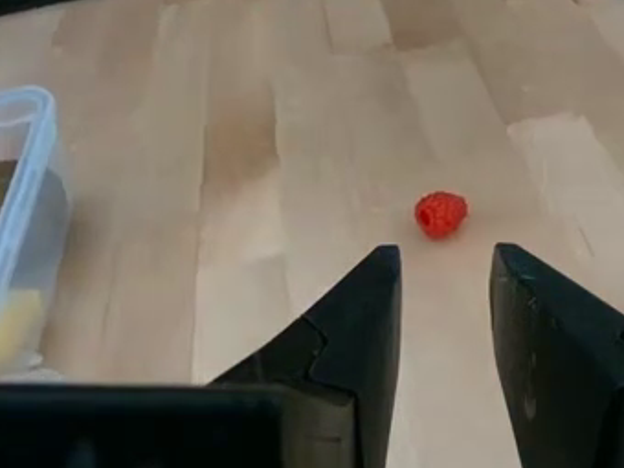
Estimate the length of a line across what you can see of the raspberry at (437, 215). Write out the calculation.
True size: about 2.5 cm
Endpoints: (423, 230), (458, 195)
Size in the image = sqrt((458 - 423)^2 + (230 - 195)^2) = 49 px
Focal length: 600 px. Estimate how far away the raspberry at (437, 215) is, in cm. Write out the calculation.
Depth = focal length * true size / size in the image = 600 * 2.5 / 49 = 30.6 cm
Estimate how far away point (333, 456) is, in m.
0.046
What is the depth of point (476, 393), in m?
0.246
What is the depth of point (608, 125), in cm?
34.9
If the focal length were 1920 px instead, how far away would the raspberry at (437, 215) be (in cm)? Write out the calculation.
Depth = focal length * true size / size in the image = 1920 * 2.5 / 49 = 98.0 cm
